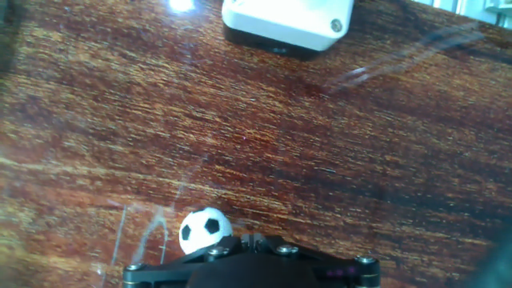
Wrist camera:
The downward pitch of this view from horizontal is 83 deg.
